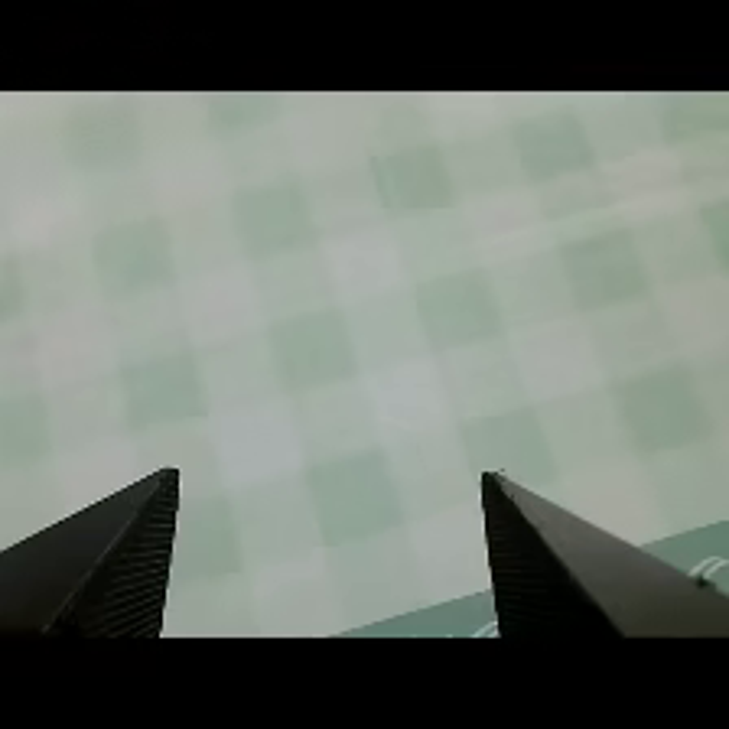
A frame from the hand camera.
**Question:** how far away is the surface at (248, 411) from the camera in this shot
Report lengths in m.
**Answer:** ~0.379 m

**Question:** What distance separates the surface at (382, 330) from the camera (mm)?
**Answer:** ~387 mm

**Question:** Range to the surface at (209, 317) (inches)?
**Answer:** ~15.4 in

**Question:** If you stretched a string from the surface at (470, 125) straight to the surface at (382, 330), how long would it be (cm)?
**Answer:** ~12.5 cm

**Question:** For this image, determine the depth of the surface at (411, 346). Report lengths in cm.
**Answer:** ~38.4 cm

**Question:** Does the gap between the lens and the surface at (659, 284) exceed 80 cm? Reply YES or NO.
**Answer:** NO

